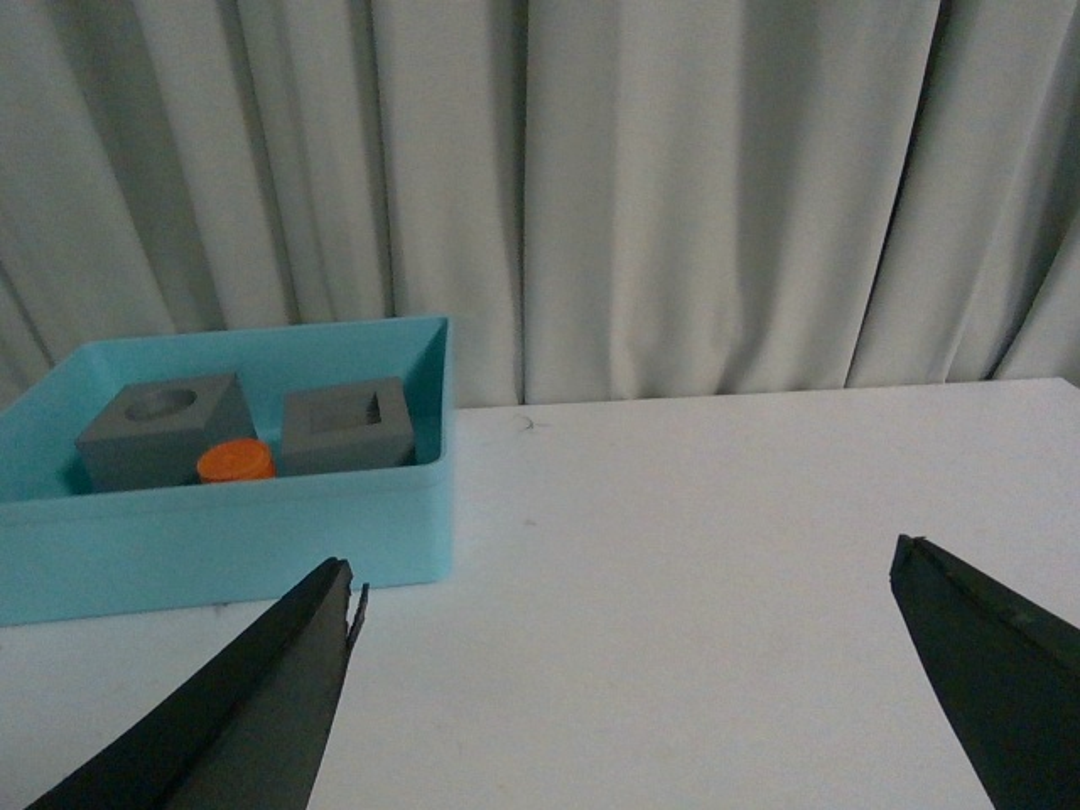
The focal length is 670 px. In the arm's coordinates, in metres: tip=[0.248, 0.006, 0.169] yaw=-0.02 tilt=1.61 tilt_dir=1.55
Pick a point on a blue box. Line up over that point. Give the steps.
Blue box: pixel (85, 552)
Spot straight below the gripper: below the picture
Gap right in the picture: about -0.292 m
Gap up in the picture: about 0.237 m
Picture right, in the arm's axes = (cos(yaw), sin(yaw)) = (cos(-0.02), sin(-0.02)) = (1.000, -0.020)
Picture up, in the arm's axes = (-sin(yaw), cos(yaw)) = (0.020, 1.000)
Move = gap right * picture right + gap up * picture up = -0.292 * (1.000, -0.020) + 0.237 * (0.020, 1.000) = (-0.287, 0.243) m
Goal = tip + move = (0.248, 0.006) + (-0.287, 0.243) = (-0.039, 0.249) m
Distance to move = sqrt((-0.287)^2 + 0.243^2) = 0.376 m
Already lined up (within 0.02 m)? 0.376 >= 0.02, so no
